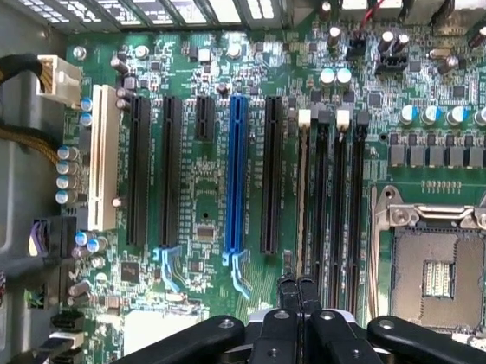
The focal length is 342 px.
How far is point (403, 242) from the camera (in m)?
0.19
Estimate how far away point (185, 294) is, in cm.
20.8
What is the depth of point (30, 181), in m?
0.20
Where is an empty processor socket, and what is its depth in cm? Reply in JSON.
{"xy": [439, 271], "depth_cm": 19.0}
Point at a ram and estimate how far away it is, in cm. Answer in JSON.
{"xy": [302, 198], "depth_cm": 19.3}
